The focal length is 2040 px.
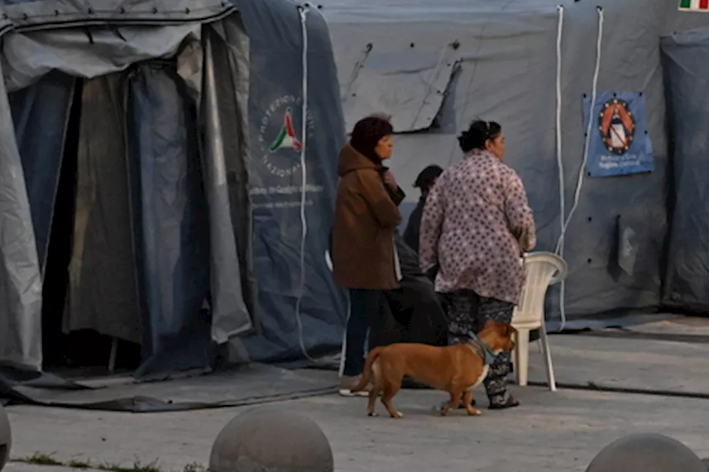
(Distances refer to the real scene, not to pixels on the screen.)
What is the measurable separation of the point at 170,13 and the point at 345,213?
154cm

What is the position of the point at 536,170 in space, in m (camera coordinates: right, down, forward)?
(1.36, -0.49, 15.25)

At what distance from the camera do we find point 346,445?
9427 mm

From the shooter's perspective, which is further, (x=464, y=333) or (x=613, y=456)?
(x=464, y=333)

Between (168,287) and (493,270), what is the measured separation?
213 cm

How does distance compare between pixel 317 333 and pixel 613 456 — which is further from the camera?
pixel 317 333

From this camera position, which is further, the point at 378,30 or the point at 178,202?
the point at 378,30

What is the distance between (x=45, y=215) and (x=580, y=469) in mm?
3837

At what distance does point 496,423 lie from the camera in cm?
1020

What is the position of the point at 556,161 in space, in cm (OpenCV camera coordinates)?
(151, -56, 1527)

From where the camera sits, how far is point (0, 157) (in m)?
10.8

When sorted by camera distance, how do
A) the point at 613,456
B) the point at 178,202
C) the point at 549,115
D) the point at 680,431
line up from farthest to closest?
the point at 549,115 > the point at 178,202 > the point at 680,431 > the point at 613,456

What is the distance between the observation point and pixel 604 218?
15609mm

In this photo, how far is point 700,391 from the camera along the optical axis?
1152 cm

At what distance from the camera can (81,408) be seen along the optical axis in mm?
10722

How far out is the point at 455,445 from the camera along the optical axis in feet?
31.1

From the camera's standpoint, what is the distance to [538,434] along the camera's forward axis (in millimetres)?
9818

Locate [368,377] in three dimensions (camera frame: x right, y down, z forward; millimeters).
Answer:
(73, 728, 10544)

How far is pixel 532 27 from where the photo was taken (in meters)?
15.3

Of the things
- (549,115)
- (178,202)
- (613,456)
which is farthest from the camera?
(549,115)

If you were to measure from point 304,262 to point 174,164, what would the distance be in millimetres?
1374

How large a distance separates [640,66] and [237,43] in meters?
4.87

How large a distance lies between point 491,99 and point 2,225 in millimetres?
5417
